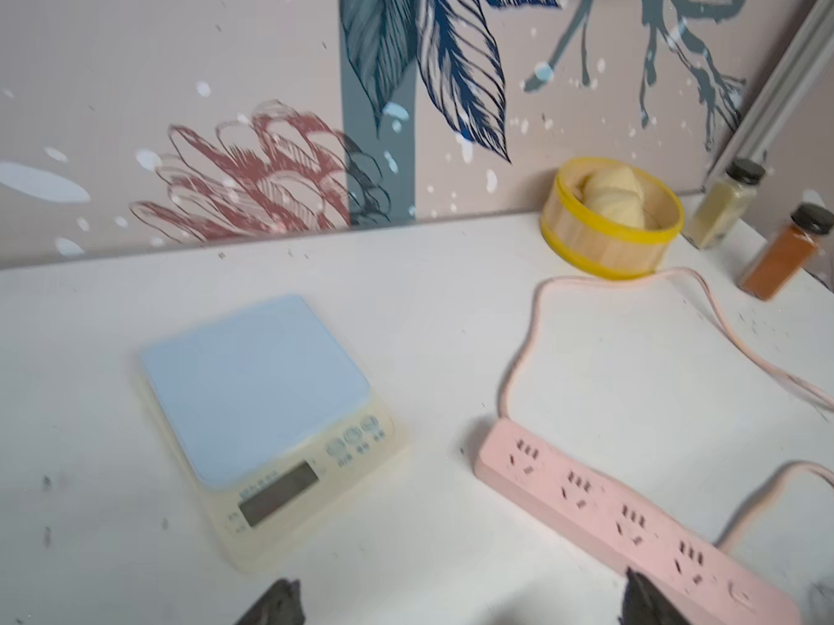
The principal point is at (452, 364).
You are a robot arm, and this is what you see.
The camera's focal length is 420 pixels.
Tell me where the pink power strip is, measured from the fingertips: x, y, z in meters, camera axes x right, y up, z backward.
0.103, -0.050, -0.201
